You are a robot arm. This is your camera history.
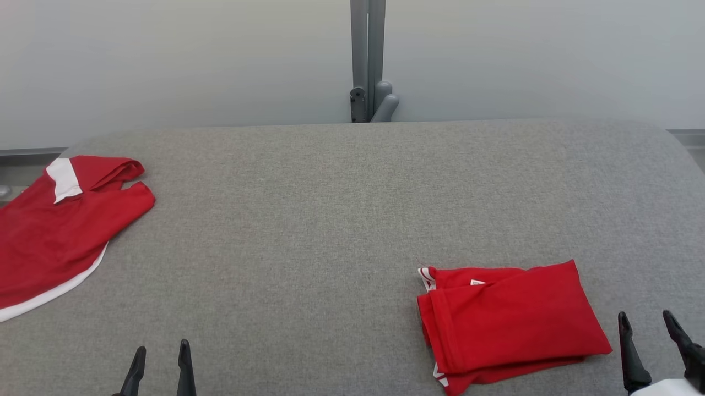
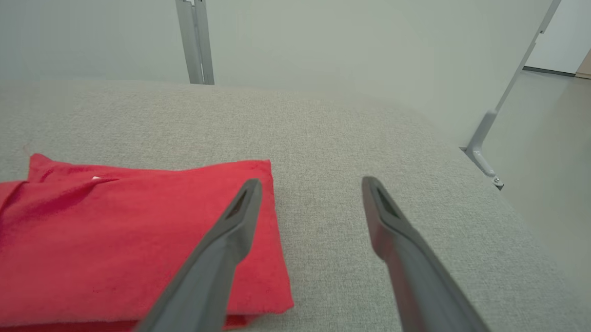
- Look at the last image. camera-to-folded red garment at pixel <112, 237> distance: 156 mm
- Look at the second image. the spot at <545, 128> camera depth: 1646 mm
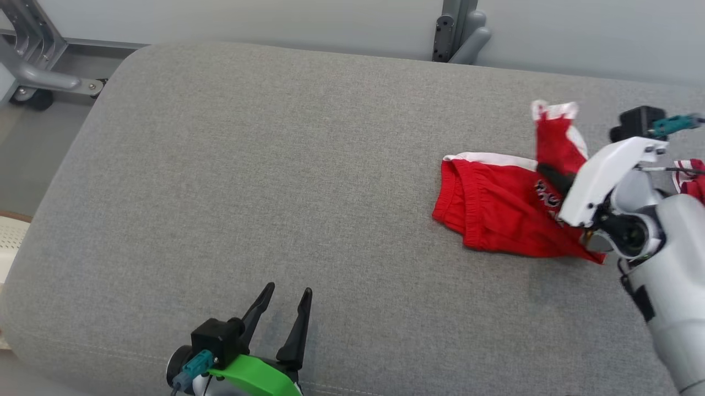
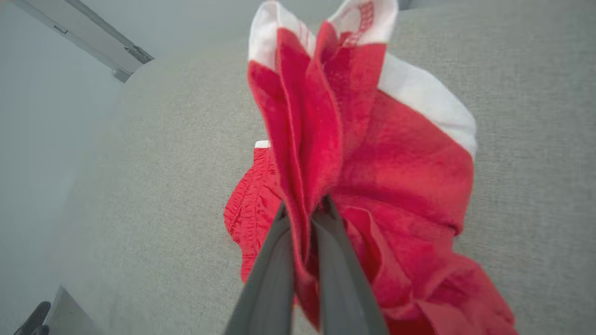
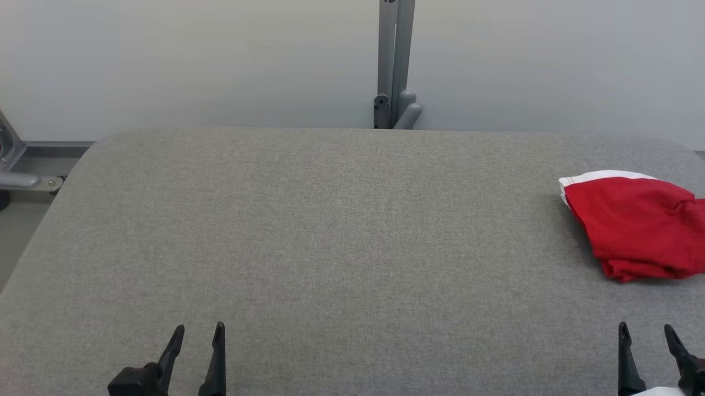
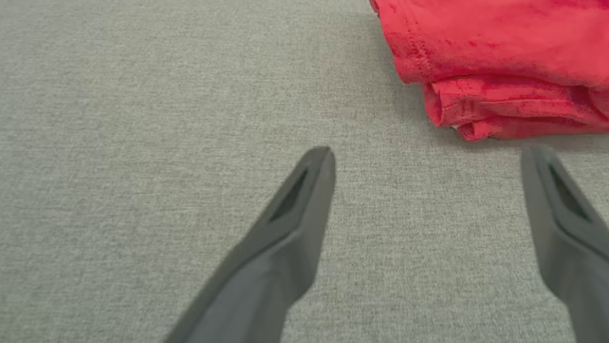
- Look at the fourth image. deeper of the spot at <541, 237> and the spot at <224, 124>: The spot at <224, 124>
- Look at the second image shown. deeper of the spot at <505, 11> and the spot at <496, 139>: The spot at <496, 139>
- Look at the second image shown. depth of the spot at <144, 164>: 261 mm
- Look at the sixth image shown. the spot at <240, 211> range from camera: 225 mm
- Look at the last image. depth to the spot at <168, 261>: 212 mm
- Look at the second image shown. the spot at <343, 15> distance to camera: 675 mm
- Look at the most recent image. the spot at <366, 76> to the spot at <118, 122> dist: 139 mm
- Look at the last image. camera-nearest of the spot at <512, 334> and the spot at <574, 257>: The spot at <574, 257>
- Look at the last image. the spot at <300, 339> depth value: 186 mm
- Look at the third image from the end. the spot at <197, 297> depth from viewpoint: 229 mm
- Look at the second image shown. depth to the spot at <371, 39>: 712 mm
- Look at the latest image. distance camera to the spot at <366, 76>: 289 mm
